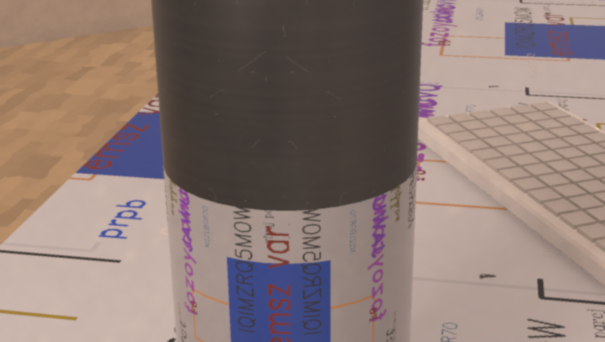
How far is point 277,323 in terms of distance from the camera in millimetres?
310

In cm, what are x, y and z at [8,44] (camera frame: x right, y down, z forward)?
(-104.7, -45.0, 340.3)

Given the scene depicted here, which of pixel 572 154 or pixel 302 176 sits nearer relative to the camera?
pixel 302 176

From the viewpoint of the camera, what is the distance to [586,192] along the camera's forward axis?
0.638 metres

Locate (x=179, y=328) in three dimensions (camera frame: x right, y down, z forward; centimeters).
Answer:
(-4.4, 5.6, 34.1)

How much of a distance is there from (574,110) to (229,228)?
1.948 ft

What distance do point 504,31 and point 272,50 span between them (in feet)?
2.762

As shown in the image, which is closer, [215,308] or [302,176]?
[302,176]

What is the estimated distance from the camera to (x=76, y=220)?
0.642 meters

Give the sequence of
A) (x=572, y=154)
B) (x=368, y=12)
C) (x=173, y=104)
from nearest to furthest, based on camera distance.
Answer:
(x=368, y=12) < (x=173, y=104) < (x=572, y=154)

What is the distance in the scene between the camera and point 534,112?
0.777m

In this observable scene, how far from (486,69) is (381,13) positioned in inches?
26.96

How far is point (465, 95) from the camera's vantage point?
2.862 ft

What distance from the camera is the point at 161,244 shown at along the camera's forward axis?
0.609 meters

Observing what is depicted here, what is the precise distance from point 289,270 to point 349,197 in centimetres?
3.0

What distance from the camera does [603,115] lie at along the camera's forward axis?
818 mm

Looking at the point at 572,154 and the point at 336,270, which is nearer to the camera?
the point at 336,270

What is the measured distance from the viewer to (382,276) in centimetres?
31.7

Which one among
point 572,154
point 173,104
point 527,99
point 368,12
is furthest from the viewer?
point 527,99

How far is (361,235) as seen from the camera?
304 mm

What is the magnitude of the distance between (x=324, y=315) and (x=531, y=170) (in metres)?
0.392

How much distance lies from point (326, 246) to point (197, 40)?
0.248 ft

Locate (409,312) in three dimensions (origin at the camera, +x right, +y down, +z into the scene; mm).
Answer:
(39, 51, 346)
